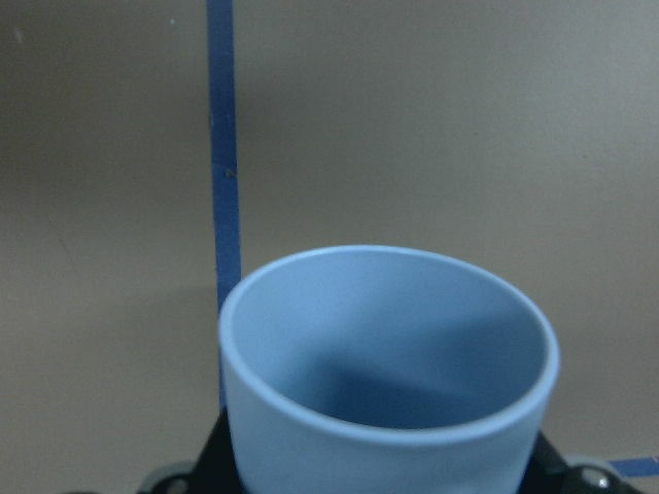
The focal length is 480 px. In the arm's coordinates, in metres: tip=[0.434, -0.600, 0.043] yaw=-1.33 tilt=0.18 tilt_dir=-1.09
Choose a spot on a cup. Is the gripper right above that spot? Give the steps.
Cup: at (386, 360)
Where the gripper would land: (367, 420)
Offset right in the image ≈ 0.004 m
Offset up in the image ≈ 0.024 m
Image right, in the arm's axes = (cos(yaw), sin(yaw)) = (cos(-1.33), sin(-1.33)) = (0.238, -0.971)
Image up, in the arm's axes = (-sin(yaw), cos(yaw)) = (0.971, 0.238)
Move = offset right · image right + offset up · image up = 0.004 · (0.238, -0.971) + 0.024 · (0.971, 0.238) = (0.024, 0.002) m
Goal = tip + move = (0.434, -0.600) + (0.024, 0.002) = (0.458, -0.598) m
Distance to move = √(0.024² + 0.002²) = 0.024 m
Lined up (within 0.02 m)? 0.024 ≥ 0.02, so no
